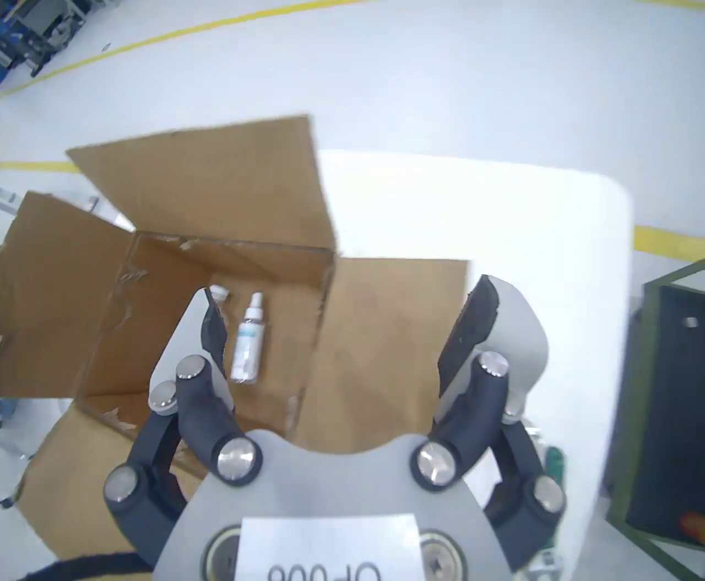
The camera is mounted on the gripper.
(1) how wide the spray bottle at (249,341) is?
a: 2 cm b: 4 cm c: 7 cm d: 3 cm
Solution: b
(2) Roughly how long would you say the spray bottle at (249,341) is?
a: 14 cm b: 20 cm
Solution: a
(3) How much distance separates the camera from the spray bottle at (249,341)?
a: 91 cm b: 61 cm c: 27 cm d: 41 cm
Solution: d
